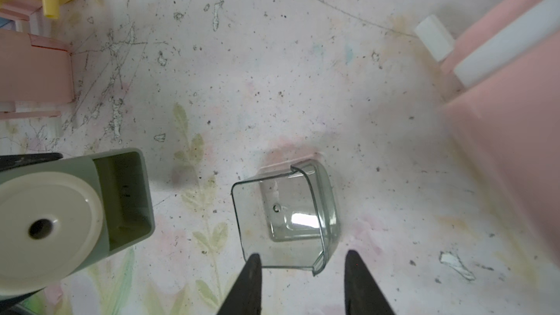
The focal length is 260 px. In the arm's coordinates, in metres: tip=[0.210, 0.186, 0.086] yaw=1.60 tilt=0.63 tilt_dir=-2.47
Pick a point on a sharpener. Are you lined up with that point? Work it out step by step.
Sharpener: pixel (33, 226)
Where the gripper would land, going straight down: (349, 209)
Gap right in the image ≈ -0.124 m
Gap up in the image ≈ 0.004 m
Image right, in the arm's axes = (cos(yaw), sin(yaw)) = (cos(1.60), sin(1.60)) = (-0.029, 1.000)
Image up, in the arm's axes = (-sin(yaw), cos(yaw)) = (-1.000, -0.029)
Move = gap right × image right + gap up × image up = -0.124 × (-0.029, 1.000) + 0.004 × (-1.000, -0.029) = (0.000, -0.124) m
New position = tip + move = (0.210, 0.186) + (0.000, -0.124) = (0.210, 0.062) m
Distance to move = √(0.000² + (-0.124)²) = 0.124 m
Lined up (within 0.02 m)? 0.124 ≥ 0.02, so no
